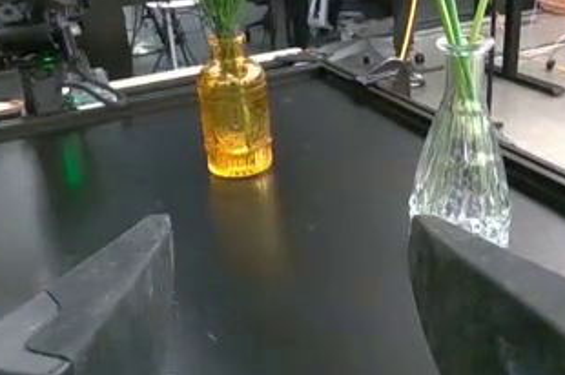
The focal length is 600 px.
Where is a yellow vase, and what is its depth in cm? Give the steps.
Position in the image: (230, 84)
Edge pixels: (228, 39), (239, 177)
Size in pixels = sqrt((239 - 228)**2 + (177 - 39)**2) = 138 px
True size ~ 13.0 cm
Distance from the camera = focal length * true size / size in pixels = 600 * 13.0 / 138 = 56.5 cm
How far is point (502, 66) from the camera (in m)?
3.469
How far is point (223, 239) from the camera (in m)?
0.462
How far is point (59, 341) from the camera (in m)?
0.063
